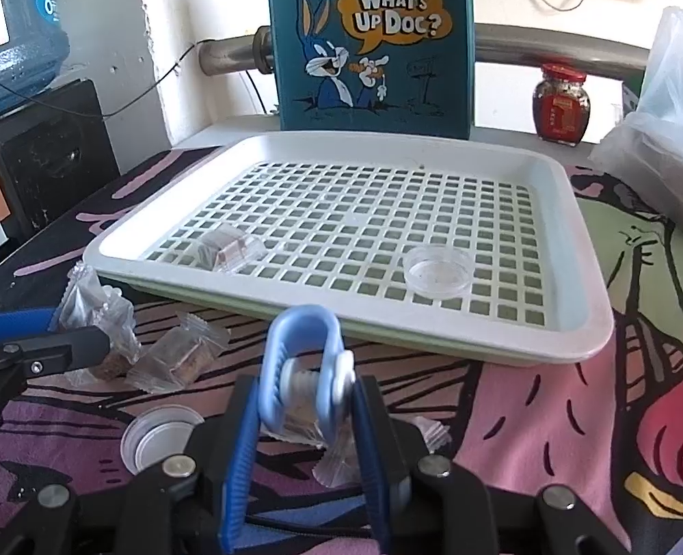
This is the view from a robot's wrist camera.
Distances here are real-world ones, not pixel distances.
Query: What distance separates the spot at pixel <206, 415> from the spot at pixel <560, 302>? Roughly is fine. Answer in a sentence.
Result: From the spot at pixel <206, 415> to the spot at pixel <560, 302> it is 20 cm.
Query: From this vantage point, how far off is the spot at pixel <206, 415>? Roughly is fine. Answer in a sentence.
Result: The distance from the camera to the spot at pixel <206, 415> is 18 cm.
Query: which is nearer, the spot at pixel <472, 104> or the spot at pixel <560, 302>
Answer in a sentence.
Result: Between the spot at pixel <472, 104> and the spot at pixel <560, 302>, the one more in the foreground is the spot at pixel <560, 302>.
Query: I need to know if the spot at pixel <104, 272> is closer than 50 cm to the camera.
Result: yes
Query: What distance is there between the spot at pixel <104, 272> and the spot at pixel <312, 119>? Roughly is fine. Answer in a sentence.
Result: Taking depth into account, the spot at pixel <104, 272> and the spot at pixel <312, 119> are 38 cm apart.
Query: For the spot at pixel <312, 119> and the spot at pixel <503, 191>, which is farther from the camera? Answer in a sentence.
Result: In this photo, of the spot at pixel <312, 119> and the spot at pixel <503, 191>, the more distant one is the spot at pixel <312, 119>.
Query: In this picture, how far from the camera is the spot at pixel <137, 450>? Roughly is fine. Answer in a sentence.
Result: The spot at pixel <137, 450> lies at roughly 16 cm from the camera.
